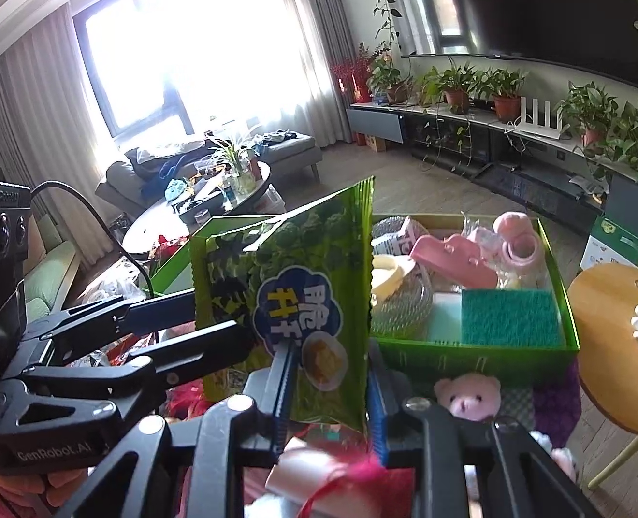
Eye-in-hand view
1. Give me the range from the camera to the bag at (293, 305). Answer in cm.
approximately 12.3 centimetres
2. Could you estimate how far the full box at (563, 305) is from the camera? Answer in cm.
approximately 21.3 centimetres
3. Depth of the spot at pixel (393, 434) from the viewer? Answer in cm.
approximately 6.7 centimetres
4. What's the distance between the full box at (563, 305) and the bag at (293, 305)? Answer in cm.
approximately 26.5 centimetres
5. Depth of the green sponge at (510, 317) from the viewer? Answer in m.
approximately 0.220 metres
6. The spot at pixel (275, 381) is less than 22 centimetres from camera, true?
yes
